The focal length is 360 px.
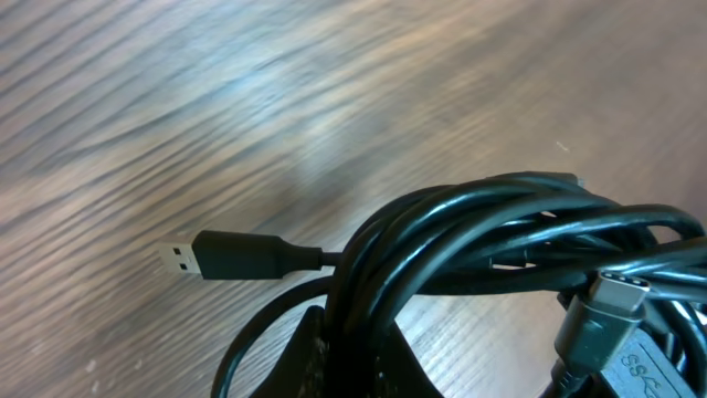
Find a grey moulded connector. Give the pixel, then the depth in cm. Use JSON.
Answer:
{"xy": [602, 323], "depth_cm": 8.8}

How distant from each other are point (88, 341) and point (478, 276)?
177 mm

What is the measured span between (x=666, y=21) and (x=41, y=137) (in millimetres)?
363

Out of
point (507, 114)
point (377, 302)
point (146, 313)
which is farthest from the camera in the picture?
point (507, 114)

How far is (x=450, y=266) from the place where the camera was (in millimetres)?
92

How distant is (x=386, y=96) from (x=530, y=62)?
0.313ft

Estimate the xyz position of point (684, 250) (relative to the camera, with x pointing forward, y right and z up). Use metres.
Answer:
(0.086, 0.079, -0.012)

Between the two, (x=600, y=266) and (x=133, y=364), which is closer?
(x=600, y=266)

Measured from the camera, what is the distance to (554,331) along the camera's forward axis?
0.816ft

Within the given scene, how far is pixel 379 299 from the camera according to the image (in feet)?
0.27

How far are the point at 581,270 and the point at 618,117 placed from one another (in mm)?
206

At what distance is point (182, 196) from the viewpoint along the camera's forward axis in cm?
16.7

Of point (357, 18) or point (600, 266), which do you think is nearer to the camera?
point (600, 266)

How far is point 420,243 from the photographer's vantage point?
8.5 centimetres

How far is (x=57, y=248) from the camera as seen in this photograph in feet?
0.51

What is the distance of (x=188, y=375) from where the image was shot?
180mm

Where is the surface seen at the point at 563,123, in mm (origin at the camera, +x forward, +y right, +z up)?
(226, 133, 48)

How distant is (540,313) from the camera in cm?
24.3
